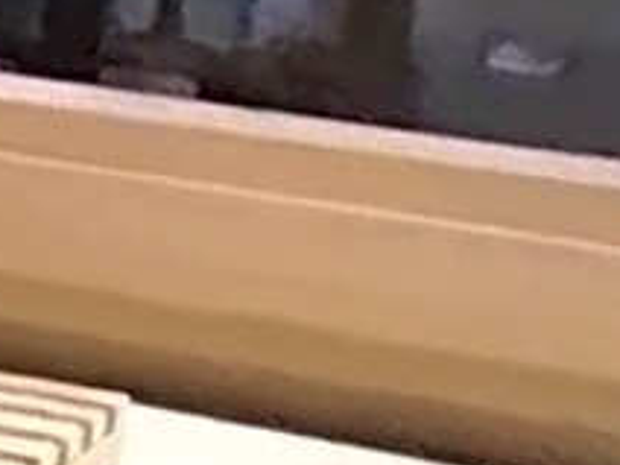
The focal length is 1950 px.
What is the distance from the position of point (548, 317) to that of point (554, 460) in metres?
0.059

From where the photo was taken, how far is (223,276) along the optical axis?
0.709 metres

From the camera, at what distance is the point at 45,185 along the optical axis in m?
0.724

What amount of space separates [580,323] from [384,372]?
7.5cm

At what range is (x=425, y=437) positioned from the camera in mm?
721

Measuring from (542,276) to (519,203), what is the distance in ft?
0.086

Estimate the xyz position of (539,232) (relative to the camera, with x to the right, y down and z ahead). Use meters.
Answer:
(0.078, 0.000, 0.686)

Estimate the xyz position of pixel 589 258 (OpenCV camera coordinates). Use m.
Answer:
(0.094, 0.009, 0.677)

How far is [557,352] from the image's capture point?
0.682 m

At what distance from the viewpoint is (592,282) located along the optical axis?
678mm

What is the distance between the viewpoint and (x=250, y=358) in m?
0.729

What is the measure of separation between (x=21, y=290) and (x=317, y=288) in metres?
0.122

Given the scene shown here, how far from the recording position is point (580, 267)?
0.678m

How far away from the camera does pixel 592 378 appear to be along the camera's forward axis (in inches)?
26.81

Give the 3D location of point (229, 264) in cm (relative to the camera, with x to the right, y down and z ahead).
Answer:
(-2.9, 1.2, 70.4)

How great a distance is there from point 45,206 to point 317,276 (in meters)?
0.107

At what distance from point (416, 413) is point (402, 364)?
0.023m

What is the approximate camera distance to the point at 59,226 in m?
0.727
